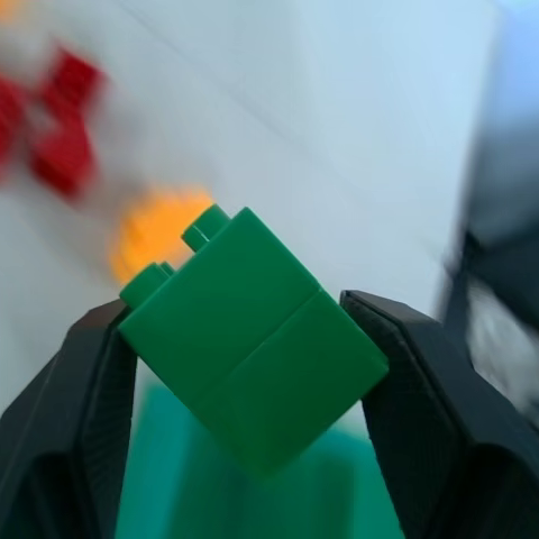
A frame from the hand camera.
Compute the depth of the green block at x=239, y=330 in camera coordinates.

8.0 cm

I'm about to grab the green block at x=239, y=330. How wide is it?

3.9 cm

